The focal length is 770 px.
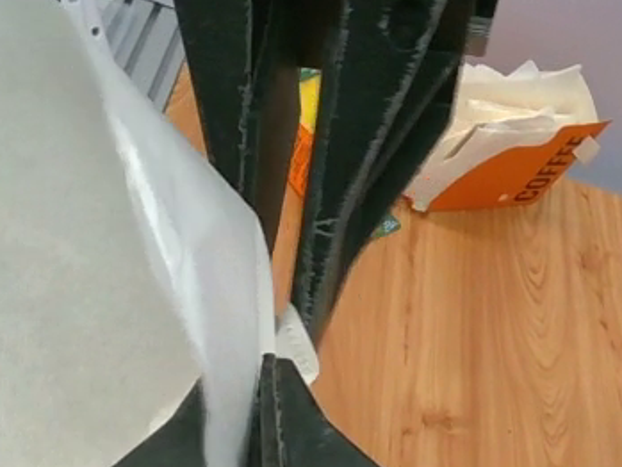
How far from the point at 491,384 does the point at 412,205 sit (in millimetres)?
184

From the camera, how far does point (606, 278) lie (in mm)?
748

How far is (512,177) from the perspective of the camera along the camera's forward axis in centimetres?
72.2

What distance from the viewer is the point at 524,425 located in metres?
0.618

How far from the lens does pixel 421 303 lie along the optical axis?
0.662 m

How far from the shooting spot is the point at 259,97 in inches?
6.05

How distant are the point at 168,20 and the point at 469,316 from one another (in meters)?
0.419

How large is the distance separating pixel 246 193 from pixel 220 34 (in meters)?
0.032

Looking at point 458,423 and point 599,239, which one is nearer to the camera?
point 458,423

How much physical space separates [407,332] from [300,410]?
537mm

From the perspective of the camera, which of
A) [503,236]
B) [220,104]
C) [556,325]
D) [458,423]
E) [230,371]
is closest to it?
[230,371]

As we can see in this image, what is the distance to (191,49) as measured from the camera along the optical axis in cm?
15.0

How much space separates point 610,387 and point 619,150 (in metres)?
0.297

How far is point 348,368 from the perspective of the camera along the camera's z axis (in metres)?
0.601

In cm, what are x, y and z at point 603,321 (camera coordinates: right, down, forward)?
(26.5, 8.2, 71.4)

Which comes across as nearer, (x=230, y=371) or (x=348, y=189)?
(x=230, y=371)

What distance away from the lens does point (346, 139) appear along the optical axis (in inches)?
5.91

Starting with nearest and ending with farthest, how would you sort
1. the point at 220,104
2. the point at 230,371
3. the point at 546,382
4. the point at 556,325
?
the point at 230,371, the point at 220,104, the point at 546,382, the point at 556,325

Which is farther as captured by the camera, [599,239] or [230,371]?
[599,239]

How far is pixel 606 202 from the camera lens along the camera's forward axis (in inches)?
32.21

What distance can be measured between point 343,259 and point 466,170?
0.536 m

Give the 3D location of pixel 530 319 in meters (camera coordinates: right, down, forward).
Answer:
(0.192, 0.077, 0.688)

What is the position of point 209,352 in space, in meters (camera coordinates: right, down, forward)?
(-0.017, 0.020, 0.128)
